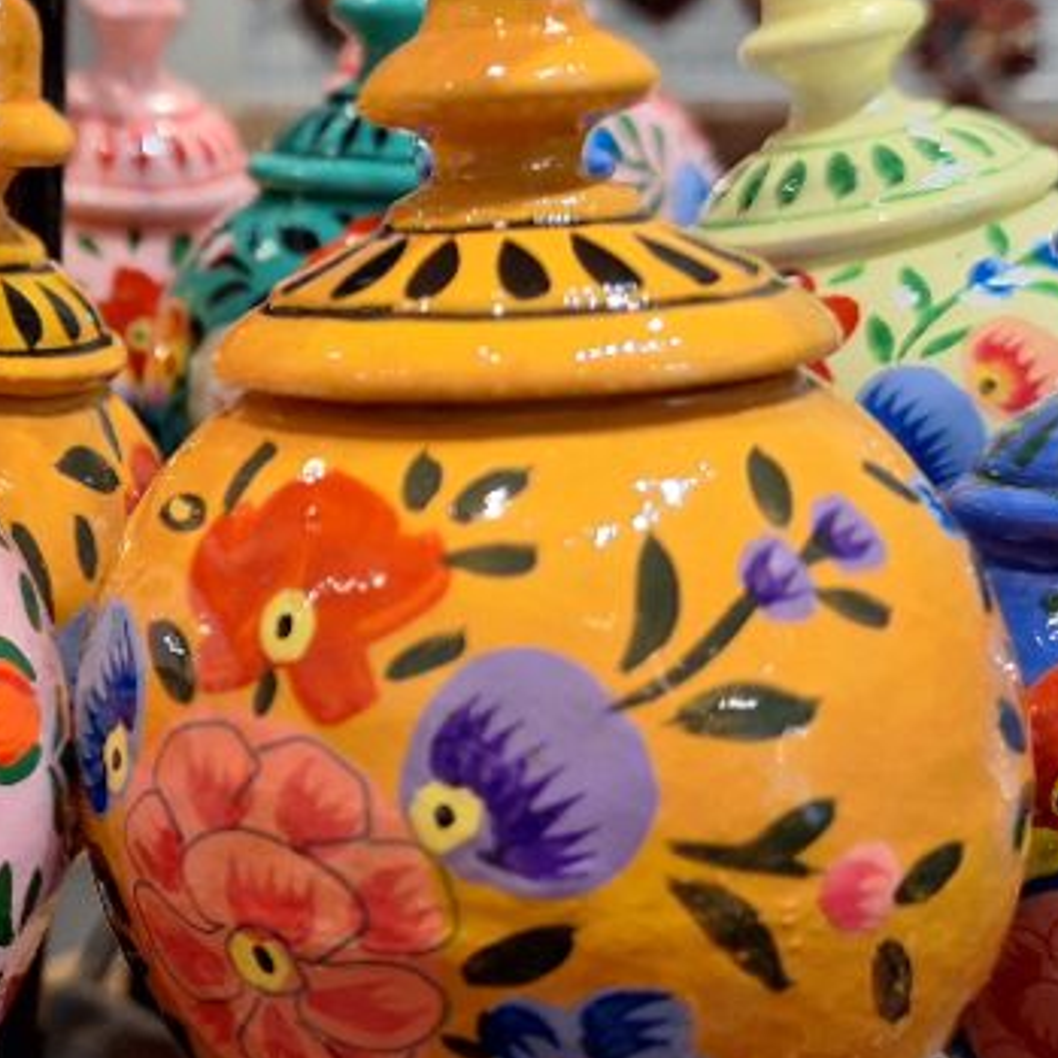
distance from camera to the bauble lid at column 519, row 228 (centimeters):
24.1
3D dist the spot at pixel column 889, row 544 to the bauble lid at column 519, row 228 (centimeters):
3.7
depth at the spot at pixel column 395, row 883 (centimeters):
22.5
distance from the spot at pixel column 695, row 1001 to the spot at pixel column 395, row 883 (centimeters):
2.3
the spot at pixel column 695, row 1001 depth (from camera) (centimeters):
22.5
